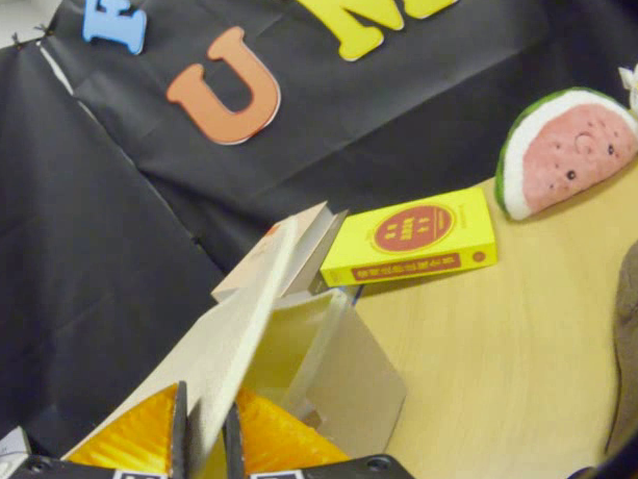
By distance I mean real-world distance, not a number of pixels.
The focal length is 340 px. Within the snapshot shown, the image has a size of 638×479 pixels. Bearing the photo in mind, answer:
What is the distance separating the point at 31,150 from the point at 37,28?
2.339ft

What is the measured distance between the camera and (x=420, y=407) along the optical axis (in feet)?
0.967

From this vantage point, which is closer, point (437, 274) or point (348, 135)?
point (437, 274)

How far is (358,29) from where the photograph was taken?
620 millimetres

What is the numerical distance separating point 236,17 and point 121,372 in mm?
1253

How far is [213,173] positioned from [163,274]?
0.416m

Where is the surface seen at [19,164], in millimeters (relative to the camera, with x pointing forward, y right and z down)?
(710, -911, -283)

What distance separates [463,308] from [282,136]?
66.0 centimetres

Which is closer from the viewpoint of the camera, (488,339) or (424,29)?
(488,339)

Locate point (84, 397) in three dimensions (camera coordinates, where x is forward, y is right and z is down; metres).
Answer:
(0.759, -0.692, 0.601)

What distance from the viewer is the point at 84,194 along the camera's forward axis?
865 mm

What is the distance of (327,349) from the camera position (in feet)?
0.690

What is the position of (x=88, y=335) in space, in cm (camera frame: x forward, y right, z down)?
(81.2, -68.0, 35.5)

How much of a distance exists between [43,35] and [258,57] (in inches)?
39.23

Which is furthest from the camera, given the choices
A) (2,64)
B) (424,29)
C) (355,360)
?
(2,64)

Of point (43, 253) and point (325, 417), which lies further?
point (43, 253)

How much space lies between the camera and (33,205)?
0.741 meters

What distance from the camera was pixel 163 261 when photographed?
1017mm

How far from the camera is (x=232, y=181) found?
3.145ft

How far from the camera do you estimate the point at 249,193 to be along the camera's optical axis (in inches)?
37.91

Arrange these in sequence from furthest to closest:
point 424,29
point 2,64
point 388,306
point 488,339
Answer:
point 2,64 → point 424,29 → point 388,306 → point 488,339

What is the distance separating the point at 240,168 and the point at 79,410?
1039 millimetres

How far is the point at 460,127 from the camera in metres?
0.687
